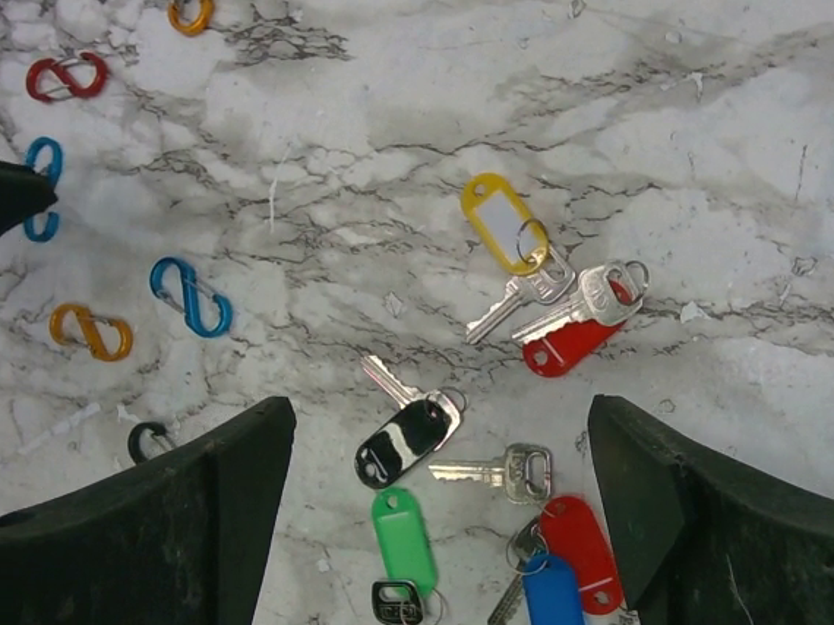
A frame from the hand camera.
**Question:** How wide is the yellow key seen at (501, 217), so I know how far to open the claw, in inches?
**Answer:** 0.9 in

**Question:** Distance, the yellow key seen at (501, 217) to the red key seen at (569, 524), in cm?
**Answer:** 12.8 cm

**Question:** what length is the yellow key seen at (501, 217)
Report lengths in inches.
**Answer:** 1.9 in

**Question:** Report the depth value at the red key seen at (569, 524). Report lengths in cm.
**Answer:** 22.9 cm

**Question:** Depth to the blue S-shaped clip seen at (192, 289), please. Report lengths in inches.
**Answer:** 11.0 in

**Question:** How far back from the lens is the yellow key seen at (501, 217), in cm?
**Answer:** 24.1 cm

